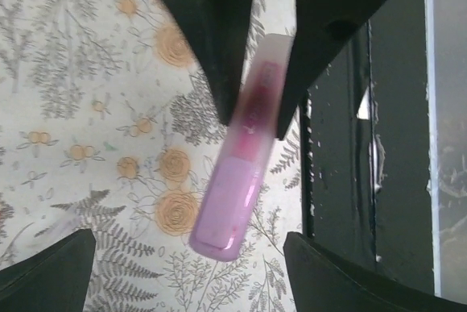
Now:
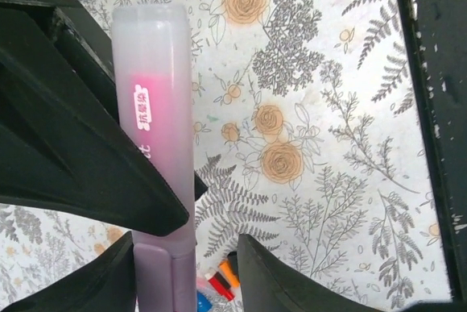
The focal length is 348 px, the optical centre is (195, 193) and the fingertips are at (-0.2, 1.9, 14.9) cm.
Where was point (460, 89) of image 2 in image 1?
[330, 180]
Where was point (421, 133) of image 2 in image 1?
[302, 209]
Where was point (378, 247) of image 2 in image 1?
out of view
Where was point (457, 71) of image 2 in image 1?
[329, 166]
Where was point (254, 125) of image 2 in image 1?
[158, 167]
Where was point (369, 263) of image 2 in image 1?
out of view
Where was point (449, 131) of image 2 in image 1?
[320, 212]
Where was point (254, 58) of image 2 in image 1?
[173, 100]
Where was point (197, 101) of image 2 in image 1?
[96, 123]
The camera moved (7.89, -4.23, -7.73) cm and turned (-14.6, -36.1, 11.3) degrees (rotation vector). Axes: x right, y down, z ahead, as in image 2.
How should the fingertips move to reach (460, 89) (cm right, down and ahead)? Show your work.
Match in image 1: (330, 180)
Lens distortion: small
Without the rotation = (330, 180) rotated by (14.6, 36.1, -11.3) degrees = (746, -46)
Shift in x = 746 − 460 = 286 px
Pixels from centre = 746 − 195 = 551 px
Depth = (focal length × move right − pixels from centre × move ahead) / shift = (348 × 7.89 − 551 × (-7.73)) / 286 = (2745.72 − (-4259.23)) / 286 = 7004.95 / 286 = 24.5 cm
Right of the camera ≈ 19.0 cm
Down from the camera ≈ -7.4 cm
Offset = (right, down, depth) − fingertips = (19.0, -7.4, 24.5) − (-0.2, 1.9, 14.9) = (19.2, -9.3, 9.6) cm
Is that point where the fingertips would close? no
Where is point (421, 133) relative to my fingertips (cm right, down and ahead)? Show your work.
Match in image 1: (302, 209)
Lens distortion: small
Without the rotation = (302, 209) rotated by (14.6, 36.1, -11.3) degrees = (664, 30)
Shift in x = 664 − 421 = 243 px
Pixels from centre = 664 − 195 = 469 px
Depth = (focal length × move right − pixels from centre × move ahead) / shift = (348 × 7.89 − 469 × (-7.73)) / 243 = (2745.72 − (-3625.37)) / 243 = 6371.09 / 243 = 26.2 cm
Right of the camera ≈ 17.2 cm
Down from the camera ≈ -4.6 cm
Offset = (right, down, depth) − fingertips = (17.2, -4.6, 26.2) − (-0.2, 1.9, 14.9) = (17.4, -6.5, 11.3) cm
Is that point where the fingertips would close? no
